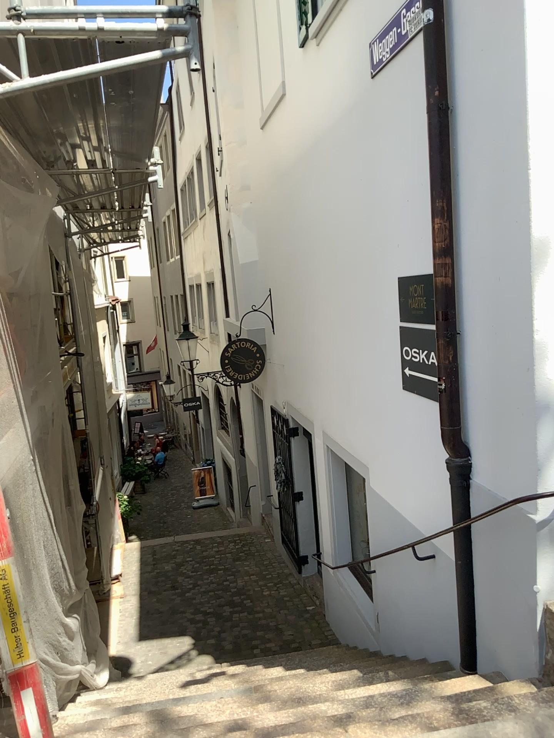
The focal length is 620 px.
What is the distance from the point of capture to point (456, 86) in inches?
111

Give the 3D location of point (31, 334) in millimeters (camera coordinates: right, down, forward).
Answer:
(-1560, -205, 3895)

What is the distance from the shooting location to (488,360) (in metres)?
2.81

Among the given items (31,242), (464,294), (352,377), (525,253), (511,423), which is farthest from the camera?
(352,377)

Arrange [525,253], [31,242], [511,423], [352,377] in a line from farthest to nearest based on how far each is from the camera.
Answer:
[352,377], [31,242], [511,423], [525,253]

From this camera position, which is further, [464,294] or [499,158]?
[464,294]

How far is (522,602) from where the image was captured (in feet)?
8.72

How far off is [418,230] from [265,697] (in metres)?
2.66

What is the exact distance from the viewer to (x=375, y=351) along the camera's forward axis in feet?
13.9

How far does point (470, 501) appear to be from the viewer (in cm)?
309

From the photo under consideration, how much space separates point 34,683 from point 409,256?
113 inches

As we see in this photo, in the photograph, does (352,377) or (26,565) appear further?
(352,377)

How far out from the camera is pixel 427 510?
12.2ft

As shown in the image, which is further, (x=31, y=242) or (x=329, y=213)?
(x=329, y=213)

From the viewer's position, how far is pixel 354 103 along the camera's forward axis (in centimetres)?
414

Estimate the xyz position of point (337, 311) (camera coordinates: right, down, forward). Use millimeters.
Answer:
(477, -445, 4930)

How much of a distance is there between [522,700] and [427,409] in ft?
5.35

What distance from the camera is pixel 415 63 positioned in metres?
3.38

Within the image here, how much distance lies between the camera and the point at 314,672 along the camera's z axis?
3.89 meters

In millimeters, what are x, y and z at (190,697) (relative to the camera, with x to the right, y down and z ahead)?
(-506, 1911, 3551)

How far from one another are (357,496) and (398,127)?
279cm

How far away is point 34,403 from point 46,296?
96 centimetres

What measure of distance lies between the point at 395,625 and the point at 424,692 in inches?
71.2
